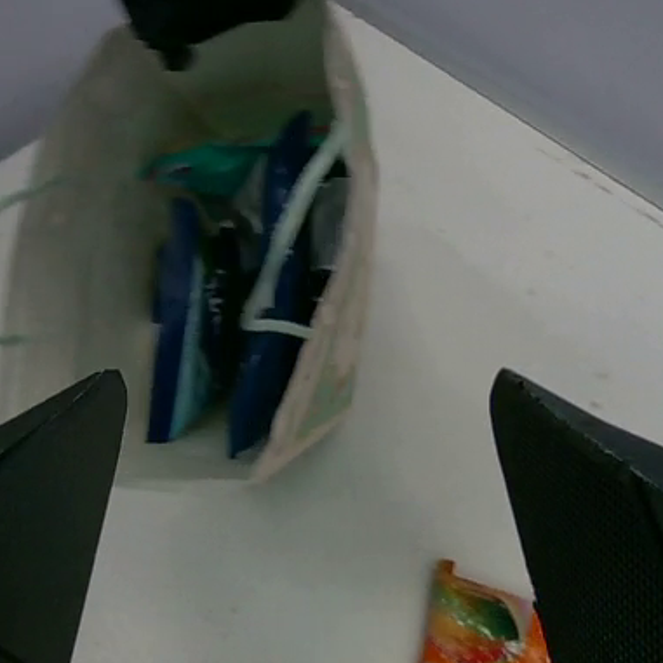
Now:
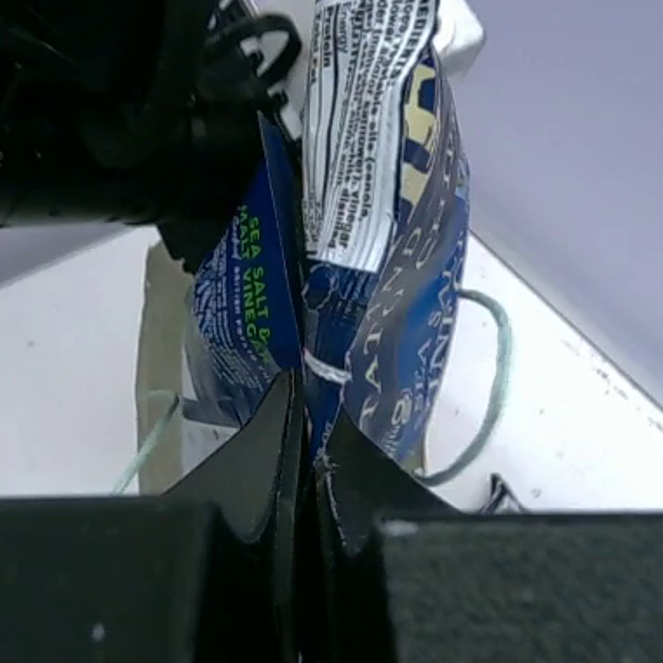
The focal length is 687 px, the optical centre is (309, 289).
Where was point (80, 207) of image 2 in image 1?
moved
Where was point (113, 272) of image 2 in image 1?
hidden
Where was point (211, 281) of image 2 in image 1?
moved
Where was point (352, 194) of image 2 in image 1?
out of view
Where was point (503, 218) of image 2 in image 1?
[465, 38]
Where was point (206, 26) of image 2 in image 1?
out of view
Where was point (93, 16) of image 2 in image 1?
out of view
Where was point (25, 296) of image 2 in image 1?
out of view
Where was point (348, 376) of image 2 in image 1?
moved
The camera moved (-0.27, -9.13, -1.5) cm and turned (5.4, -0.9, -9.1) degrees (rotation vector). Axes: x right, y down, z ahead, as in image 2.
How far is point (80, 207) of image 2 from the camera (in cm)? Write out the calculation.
Match in image 1: it moved, so can't triangulate
Estimated depth ≈ 21.3 cm
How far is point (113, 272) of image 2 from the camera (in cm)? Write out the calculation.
Match in image 1: hidden, so can't triangulate
Estimated depth ≈ 73.4 cm
